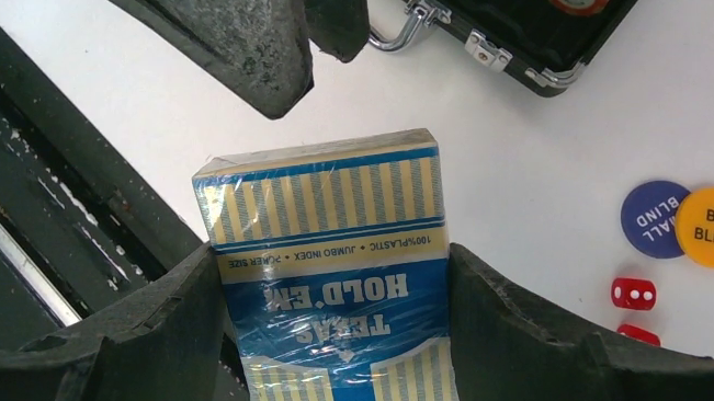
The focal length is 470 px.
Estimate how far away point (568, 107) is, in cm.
30.0
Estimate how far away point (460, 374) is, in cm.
12.4
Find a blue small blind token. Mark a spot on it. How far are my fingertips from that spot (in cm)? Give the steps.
Where the fingertips would meet: at (339, 251), depth ~ 14.9 cm
Blue small blind token: at (653, 202), depth ~ 28.6 cm
Forward = object depth - fingertip depth = 28.6 - 14.9 = 13.7 cm
Right of the fingertips ~ 18.9 cm
Down from the fingertips ~ -1.4 cm
Straight-line distance = sqrt(forward**2 + right**2 + down**2) = sqrt(13.7**2 + 18.9**2 + (-1.4)**2) = 23.4 cm
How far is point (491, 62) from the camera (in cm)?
28.6
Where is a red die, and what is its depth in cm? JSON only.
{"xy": [633, 290], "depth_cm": 26.7}
